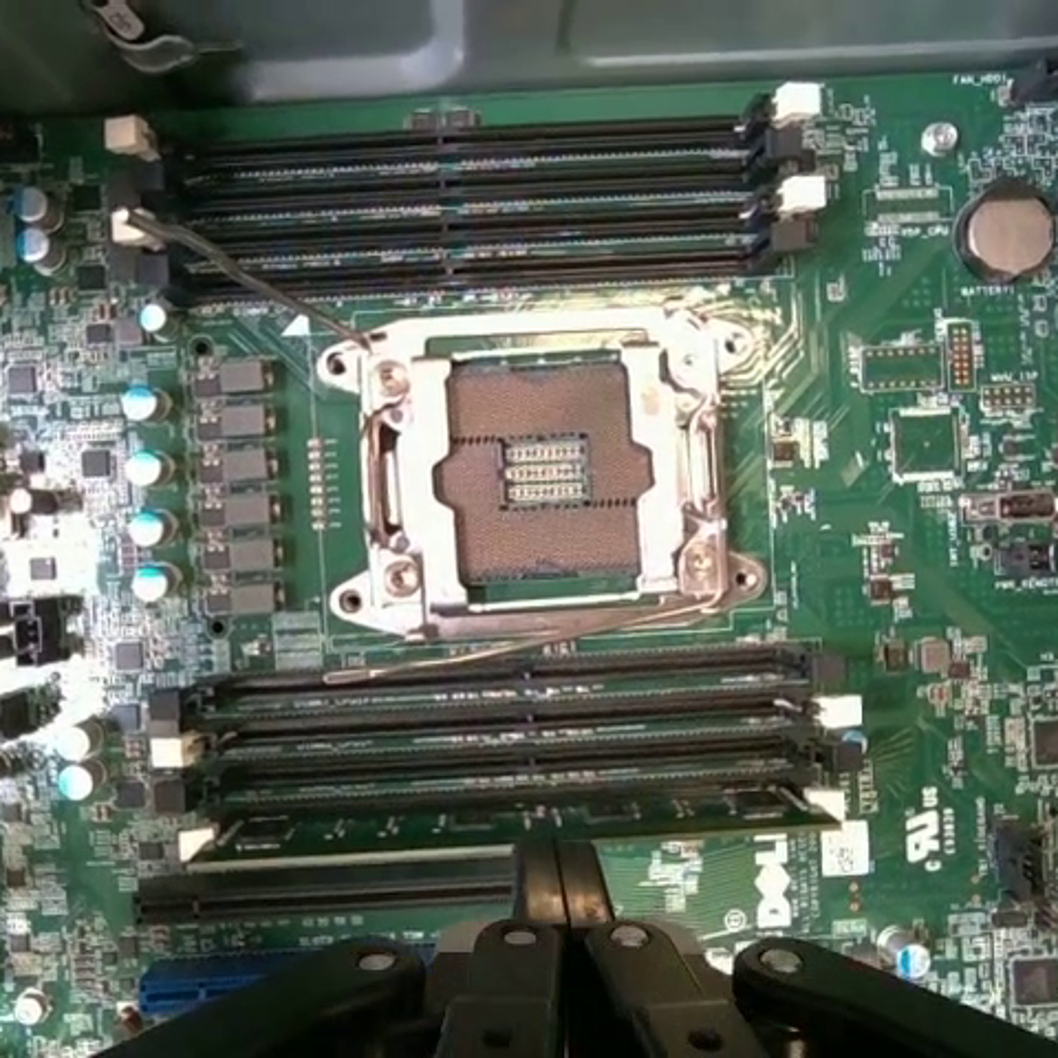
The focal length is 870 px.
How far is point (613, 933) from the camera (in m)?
0.108
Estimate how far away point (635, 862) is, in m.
0.209
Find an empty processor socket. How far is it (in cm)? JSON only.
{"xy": [534, 474], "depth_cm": 20.6}
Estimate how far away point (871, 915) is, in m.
0.209
